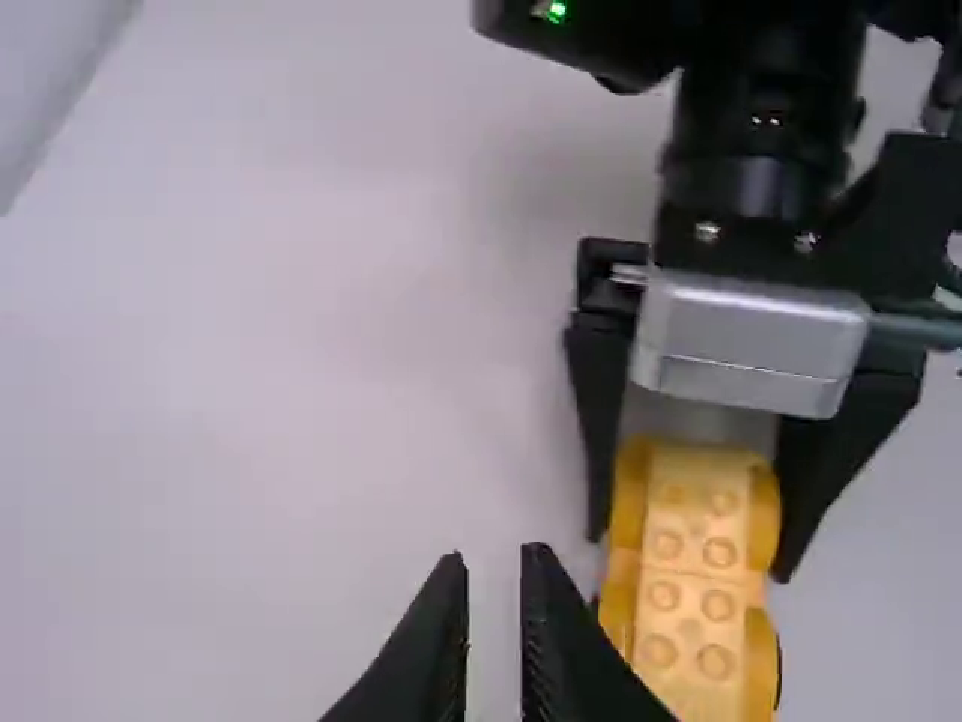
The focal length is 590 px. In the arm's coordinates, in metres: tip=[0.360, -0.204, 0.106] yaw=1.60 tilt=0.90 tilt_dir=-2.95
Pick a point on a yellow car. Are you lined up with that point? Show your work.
Yellow car: at (693, 587)
Where the gripper would land if it went straight down: (570, 608)
Gap right in the image ~ 0.041 m
Gap up in the image ~ 0.005 m
Image right, in the arm's axes = (cos(yaw), sin(yaw)) = (cos(1.60), sin(1.60)) = (-0.029, 1.000)
Image up, in the arm's axes = (-sin(yaw), cos(yaw)) = (-1.000, -0.029)
Move = gap right * image right + gap up * image up = 0.041 * (-0.029, 1.000) + 0.005 * (-1.000, -0.029) = (-0.006, 0.041) m
New position = tip + move = (0.360, -0.204) + (-0.006, 0.041) = (0.354, -0.163) m
Length of the move = sqrt((-0.006)**2 + 0.041**2) = 0.041 m
Lined up (within 0.02 m)? 0.041 >= 0.02, so no
